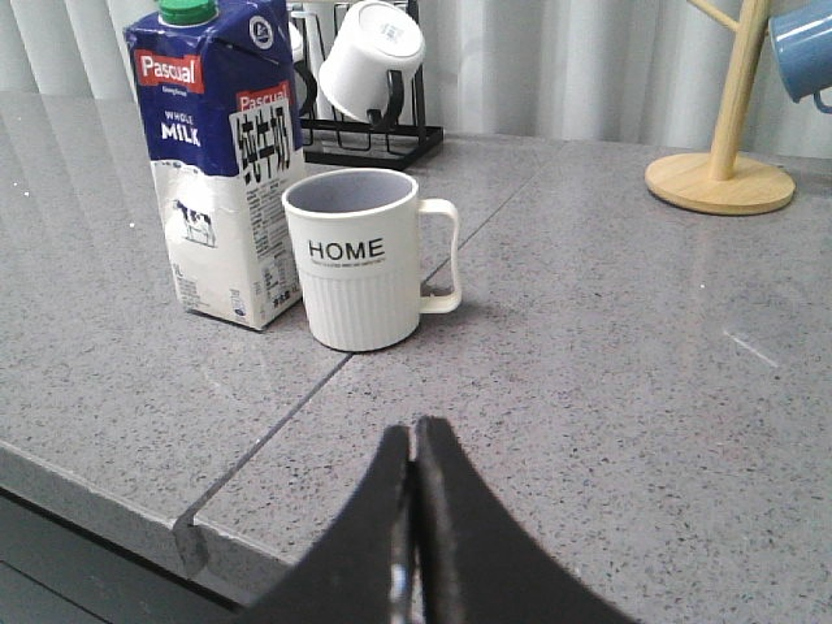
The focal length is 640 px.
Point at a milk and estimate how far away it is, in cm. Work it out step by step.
Pixel: (219, 161)
Edge pixels: (152, 172), (303, 154)
Apparent size = sqrt((303 - 152)^2 + (172 - 154)^2) = 152 px
True size: about 9.4 cm
Distance from the camera = focal length * true size / apparent size = 640 * 9.4 / 152 = 39.6 cm
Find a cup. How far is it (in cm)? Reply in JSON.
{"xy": [362, 258], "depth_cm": 36.9}
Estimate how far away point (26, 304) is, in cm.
48.3
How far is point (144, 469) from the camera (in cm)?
32.8
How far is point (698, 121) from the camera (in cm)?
70.8
